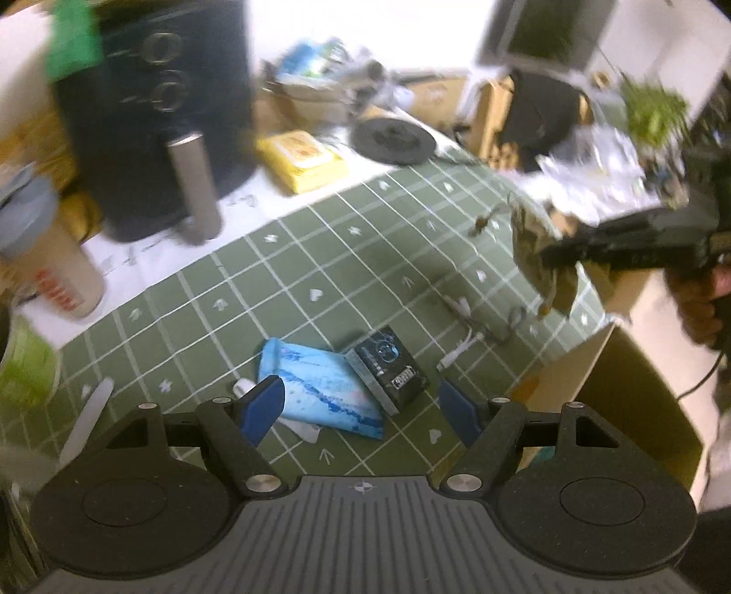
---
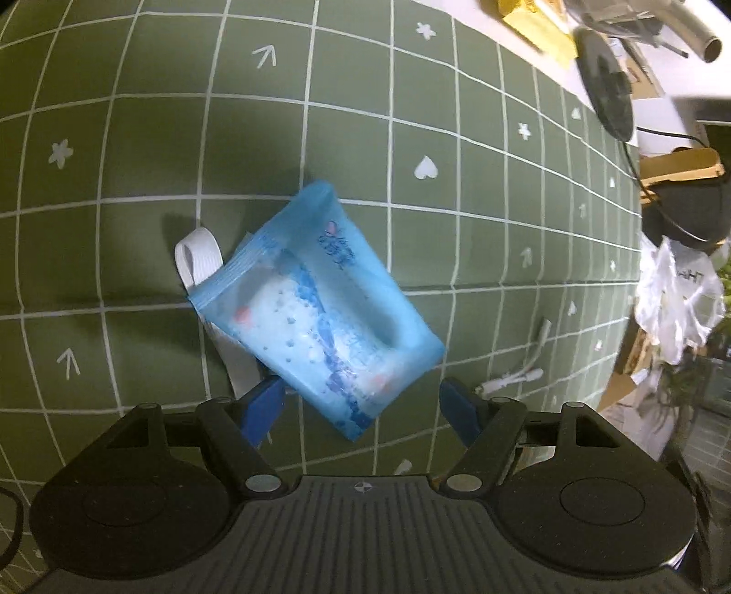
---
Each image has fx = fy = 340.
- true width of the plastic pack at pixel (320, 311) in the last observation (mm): 69
